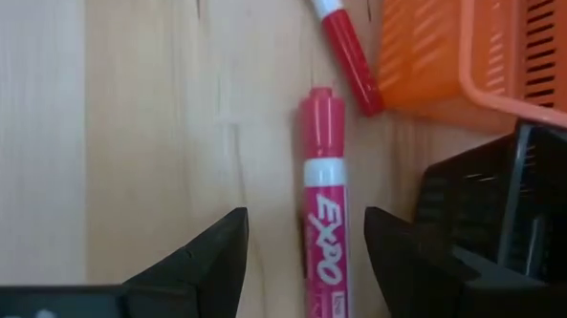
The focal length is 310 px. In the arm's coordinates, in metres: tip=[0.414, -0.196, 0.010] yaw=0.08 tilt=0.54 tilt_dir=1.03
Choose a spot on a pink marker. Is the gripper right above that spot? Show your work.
Pink marker: at (325, 228)
Spot straight below the gripper: (286, 212)
Gap right in the picture ≈ 0.010 m
Gap up in the picture ≈ -0.006 m
Picture right, in the arm's axes = (cos(yaw), sin(yaw)) = (cos(0.08), sin(0.08)) = (0.997, 0.080)
Picture up, in the arm's axes = (-sin(yaw), cos(yaw)) = (-0.080, 0.997)
Move = gap right * picture right + gap up * picture up = 0.010 * (0.997, 0.080) + (-0.006) * (-0.080, 0.997) = (0.010, -0.005) m
New position = tip + move = (0.414, -0.196) + (0.010, -0.005) = (0.424, -0.201) m
Length of the move = sqrt(0.010^2 + (-0.005)^2) = 0.011 m
Lined up (within 0.02 m)? 0.011 < 0.02, so yes
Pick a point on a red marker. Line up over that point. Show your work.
Red marker: at (346, 48)
Spot straight below the gripper: (286, 212)
Gap right in the picture ≈ 0.024 m
Gap up in the picture ≈ 0.068 m
Picture right, in the arm's axes = (cos(yaw), sin(yaw)) = (cos(0.08), sin(0.08)) = (0.997, 0.080)
Picture up, in the arm's axes = (-sin(yaw), cos(yaw)) = (-0.080, 0.997)
Move = gap right * picture right + gap up * picture up = 0.024 * (0.997, 0.080) + 0.068 * (-0.080, 0.997) = (0.018, 0.070) m
New position = tip + move = (0.414, -0.196) + (0.018, 0.070) = (0.432, -0.126) m
Length of the move = sqrt(0.018^2 + 0.070^2) = 0.072 m
Already lined up (within 0.02 m)? 0.072 >= 0.02, so no
